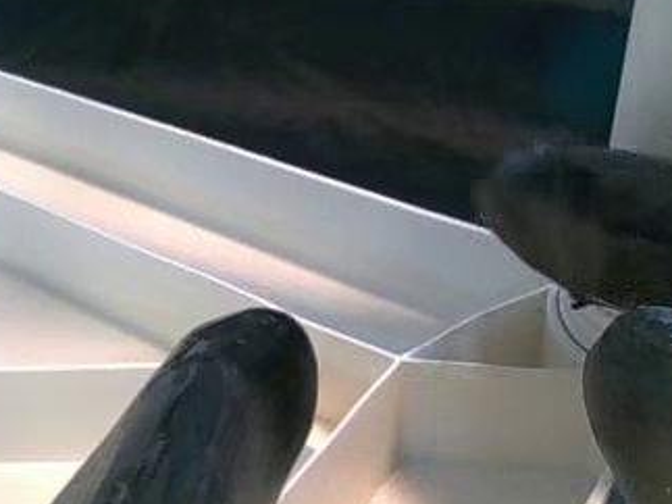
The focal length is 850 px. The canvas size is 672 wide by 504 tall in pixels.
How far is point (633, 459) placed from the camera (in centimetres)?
9.1

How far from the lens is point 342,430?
0.545 feet

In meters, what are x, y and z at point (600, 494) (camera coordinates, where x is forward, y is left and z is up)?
(0.152, -0.048, -0.044)

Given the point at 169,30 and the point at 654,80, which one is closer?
the point at 654,80

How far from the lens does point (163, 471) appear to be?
68 millimetres

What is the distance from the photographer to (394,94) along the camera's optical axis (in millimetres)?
323

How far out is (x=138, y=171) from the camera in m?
0.281

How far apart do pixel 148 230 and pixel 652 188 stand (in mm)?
172

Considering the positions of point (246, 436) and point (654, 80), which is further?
point (654, 80)

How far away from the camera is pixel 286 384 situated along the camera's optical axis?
94 mm

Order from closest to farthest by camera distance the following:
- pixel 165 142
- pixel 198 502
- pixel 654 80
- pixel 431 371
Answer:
pixel 198 502, pixel 654 80, pixel 431 371, pixel 165 142

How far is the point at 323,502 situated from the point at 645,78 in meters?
0.101

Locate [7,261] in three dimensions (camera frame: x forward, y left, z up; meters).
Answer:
(0.257, 0.097, -0.003)

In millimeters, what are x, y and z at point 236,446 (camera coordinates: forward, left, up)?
(75, 9, -17)

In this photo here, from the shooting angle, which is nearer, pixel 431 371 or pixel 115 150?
pixel 431 371

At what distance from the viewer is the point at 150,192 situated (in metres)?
0.282

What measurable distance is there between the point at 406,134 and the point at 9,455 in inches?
7.07

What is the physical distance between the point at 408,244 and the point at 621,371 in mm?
135

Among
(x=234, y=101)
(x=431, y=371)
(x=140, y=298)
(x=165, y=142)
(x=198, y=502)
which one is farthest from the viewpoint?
(x=234, y=101)

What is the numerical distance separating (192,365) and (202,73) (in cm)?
27.9

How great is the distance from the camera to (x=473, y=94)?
31.4cm

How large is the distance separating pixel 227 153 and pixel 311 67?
3.95 inches

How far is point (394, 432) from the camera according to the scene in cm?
18.6
